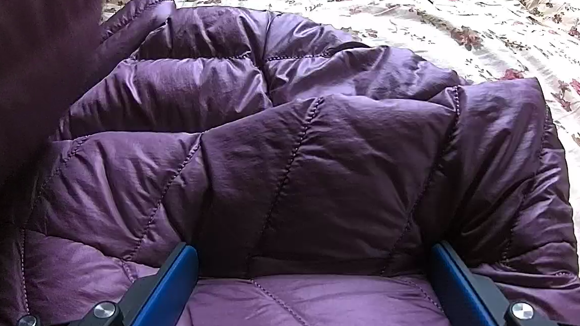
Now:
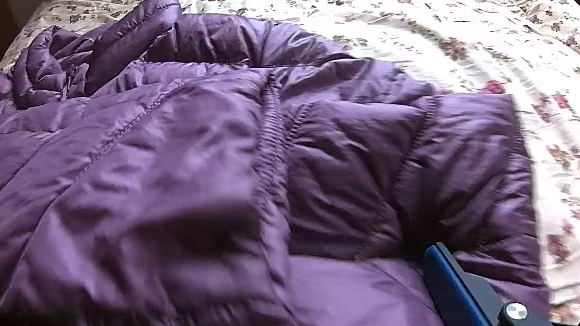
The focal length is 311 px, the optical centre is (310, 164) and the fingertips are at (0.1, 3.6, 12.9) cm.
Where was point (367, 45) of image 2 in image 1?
[377, 36]
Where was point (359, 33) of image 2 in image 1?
[367, 24]
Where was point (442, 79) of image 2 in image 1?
[461, 69]
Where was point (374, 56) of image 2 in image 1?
[388, 45]
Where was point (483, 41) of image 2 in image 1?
[494, 30]
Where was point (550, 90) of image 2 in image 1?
[567, 78]
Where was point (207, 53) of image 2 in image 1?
[204, 47]
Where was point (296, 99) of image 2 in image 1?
[306, 94]
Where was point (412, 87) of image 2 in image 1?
[436, 75]
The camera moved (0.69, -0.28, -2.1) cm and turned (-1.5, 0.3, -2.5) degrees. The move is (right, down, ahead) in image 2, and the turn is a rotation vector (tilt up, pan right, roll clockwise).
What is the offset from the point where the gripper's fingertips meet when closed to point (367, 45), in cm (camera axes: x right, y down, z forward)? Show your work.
Same point in image 1: (377, 36)
Lens distortion: too large to triangulate
Depth ≈ 23.0 cm
Right of the camera ≈ 4.5 cm
Down from the camera ≈ -9.4 cm
Offset = (right, down, depth) − fingertips = (4.5, -9.4, 23.0) − (0.1, 3.6, 12.9) = (4.4, -13.0, 10.1) cm
Between the fingers? no
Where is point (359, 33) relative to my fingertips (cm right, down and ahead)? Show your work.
Same point in image 1: (367, 24)
Lens distortion: too large to triangulate
Depth ≈ 24.1 cm
Right of the camera ≈ 4.1 cm
Down from the camera ≈ -11.0 cm
Offset = (right, down, depth) − fingertips = (4.1, -11.0, 24.1) − (0.1, 3.6, 12.9) = (4.0, -14.6, 11.2) cm
Between the fingers? no
